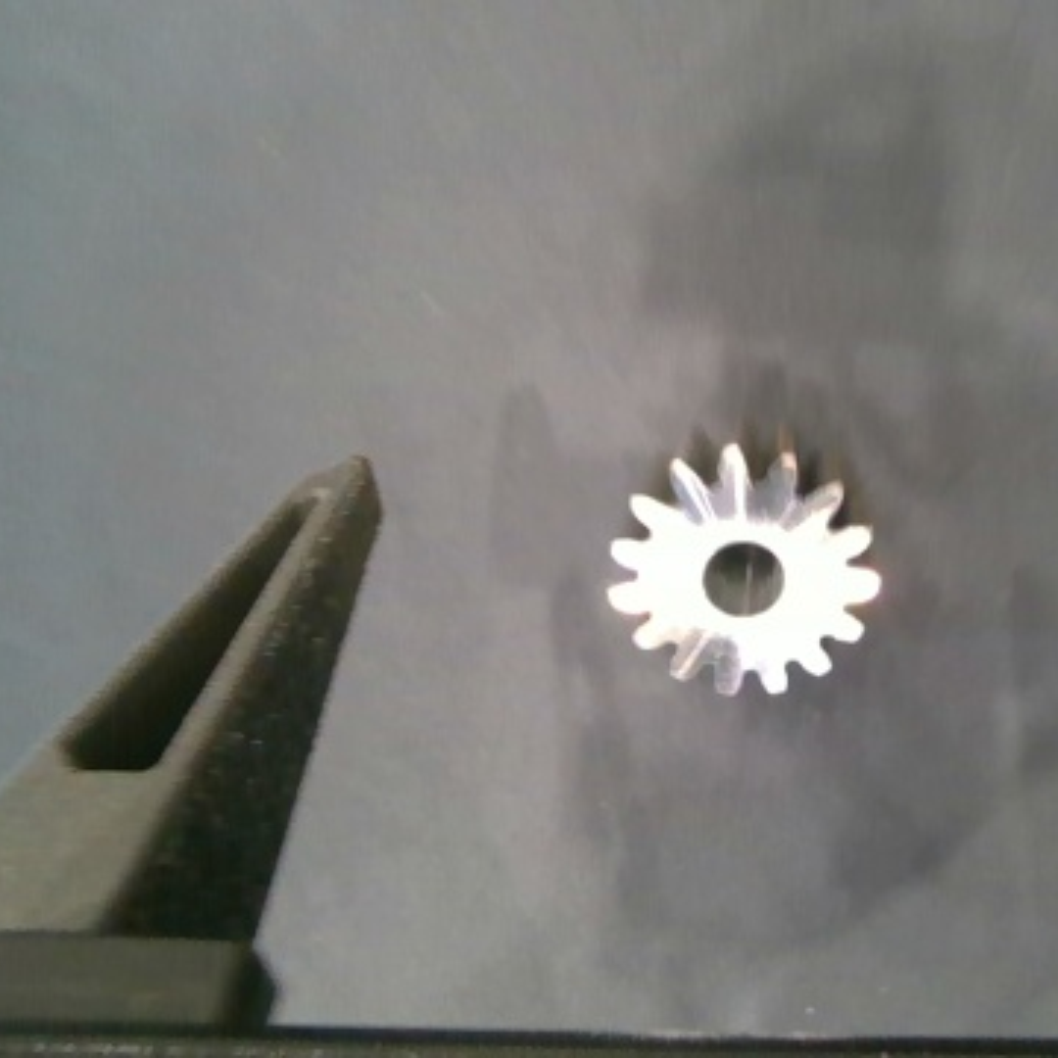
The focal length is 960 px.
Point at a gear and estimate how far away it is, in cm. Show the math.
Pixel: (753, 518)
Edges: (676, 643), (817, 489)
Apparent span = √((817 - 676)² + (643 - 489)²) = 209 px
True span ≈ 4.2 cm
Distance = focal length × true span / apparent span = 960 × 4.2 / 209 = 19.3 cm
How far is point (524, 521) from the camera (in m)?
0.218
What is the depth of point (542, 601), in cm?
22.4
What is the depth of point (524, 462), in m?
0.214
